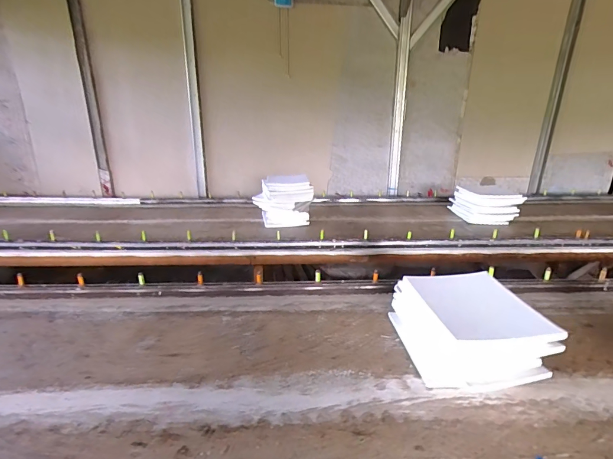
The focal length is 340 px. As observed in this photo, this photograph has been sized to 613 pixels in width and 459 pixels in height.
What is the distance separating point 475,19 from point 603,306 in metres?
2.12

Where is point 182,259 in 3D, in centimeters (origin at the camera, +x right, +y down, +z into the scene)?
(-54.8, 13.1, 151.9)

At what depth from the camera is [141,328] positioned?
0.93 metres

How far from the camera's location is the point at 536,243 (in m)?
1.50

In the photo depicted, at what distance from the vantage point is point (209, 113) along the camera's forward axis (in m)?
2.61

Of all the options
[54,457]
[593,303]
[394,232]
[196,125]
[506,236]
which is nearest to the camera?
[54,457]

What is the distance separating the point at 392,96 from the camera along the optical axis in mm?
2479

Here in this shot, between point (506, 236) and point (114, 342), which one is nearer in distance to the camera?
point (114, 342)

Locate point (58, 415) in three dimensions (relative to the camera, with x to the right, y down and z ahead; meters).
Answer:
(-0.489, 0.366, 0.679)

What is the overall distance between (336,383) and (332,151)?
2074 mm

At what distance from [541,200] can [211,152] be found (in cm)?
239.7

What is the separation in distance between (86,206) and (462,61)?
270.7 centimetres

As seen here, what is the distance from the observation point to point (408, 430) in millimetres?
635

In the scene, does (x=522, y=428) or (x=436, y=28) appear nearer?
(x=522, y=428)

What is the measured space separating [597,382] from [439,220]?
119.7 cm

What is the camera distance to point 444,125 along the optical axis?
253.9 cm

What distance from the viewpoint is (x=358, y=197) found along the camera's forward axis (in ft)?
7.59

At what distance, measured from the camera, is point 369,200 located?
2.33 m

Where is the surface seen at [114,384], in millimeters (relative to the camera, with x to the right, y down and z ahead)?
(-427, 346, 769)

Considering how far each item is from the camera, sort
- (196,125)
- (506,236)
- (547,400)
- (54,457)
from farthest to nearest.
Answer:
(196,125)
(506,236)
(547,400)
(54,457)

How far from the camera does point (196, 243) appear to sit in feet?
4.80

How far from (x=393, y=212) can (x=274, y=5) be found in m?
1.60

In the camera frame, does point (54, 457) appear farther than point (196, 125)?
No
